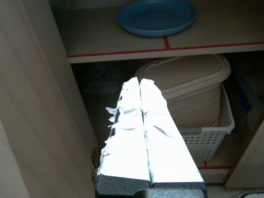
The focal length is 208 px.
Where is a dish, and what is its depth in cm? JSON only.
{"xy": [156, 16], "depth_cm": 54.4}
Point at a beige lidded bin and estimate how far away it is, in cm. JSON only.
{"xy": [188, 86], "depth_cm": 49.0}
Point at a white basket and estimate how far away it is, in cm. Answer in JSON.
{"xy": [204, 138], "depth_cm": 57.1}
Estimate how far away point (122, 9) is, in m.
0.555
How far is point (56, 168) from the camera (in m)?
0.365
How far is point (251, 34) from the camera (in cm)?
43.9
